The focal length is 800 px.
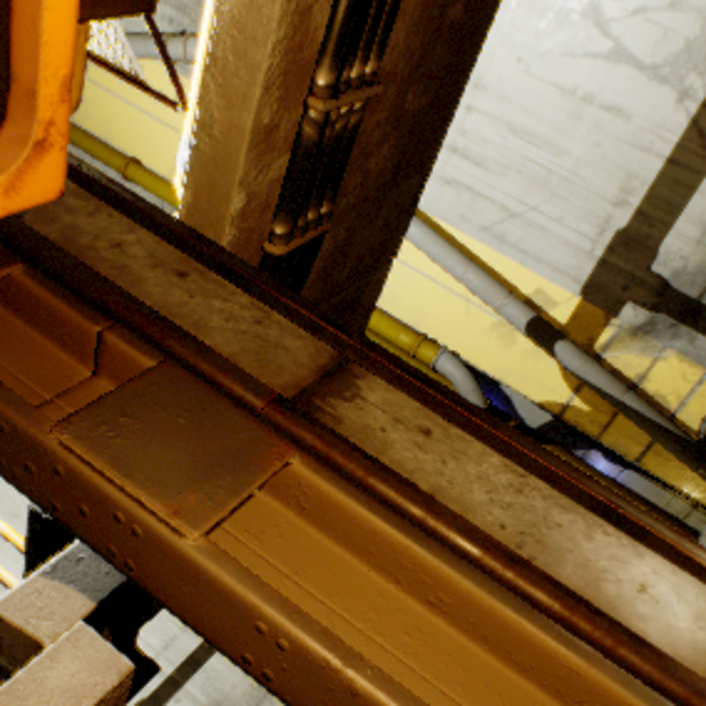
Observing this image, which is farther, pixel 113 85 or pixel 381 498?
pixel 113 85

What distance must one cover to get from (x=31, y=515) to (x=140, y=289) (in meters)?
0.91

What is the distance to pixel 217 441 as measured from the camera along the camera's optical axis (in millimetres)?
2039

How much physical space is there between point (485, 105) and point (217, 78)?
6.01 m

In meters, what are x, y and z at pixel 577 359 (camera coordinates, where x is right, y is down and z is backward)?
(2.22, 0.13, -8.29)

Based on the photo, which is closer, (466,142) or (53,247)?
(53,247)

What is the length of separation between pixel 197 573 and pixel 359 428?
0.80 meters

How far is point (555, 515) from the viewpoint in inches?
93.8

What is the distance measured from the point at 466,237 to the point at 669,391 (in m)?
2.63

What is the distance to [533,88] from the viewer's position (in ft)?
26.4

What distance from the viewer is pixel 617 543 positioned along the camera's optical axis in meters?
2.37

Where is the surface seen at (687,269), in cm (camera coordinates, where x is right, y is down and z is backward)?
(309, -71, -796)

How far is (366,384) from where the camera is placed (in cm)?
260

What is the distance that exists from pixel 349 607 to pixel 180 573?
46cm

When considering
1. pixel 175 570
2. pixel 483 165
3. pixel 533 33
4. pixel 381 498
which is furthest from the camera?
pixel 483 165

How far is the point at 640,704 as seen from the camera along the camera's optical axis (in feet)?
5.99

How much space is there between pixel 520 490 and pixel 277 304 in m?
1.02

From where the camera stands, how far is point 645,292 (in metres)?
8.22

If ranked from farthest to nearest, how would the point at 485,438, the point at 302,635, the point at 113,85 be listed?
the point at 113,85, the point at 485,438, the point at 302,635

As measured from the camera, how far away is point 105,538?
190 cm

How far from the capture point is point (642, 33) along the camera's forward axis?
7.47 m

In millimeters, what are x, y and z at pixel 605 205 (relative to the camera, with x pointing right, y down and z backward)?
(2366, -1341, -8117)

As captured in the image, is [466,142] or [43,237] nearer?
[43,237]
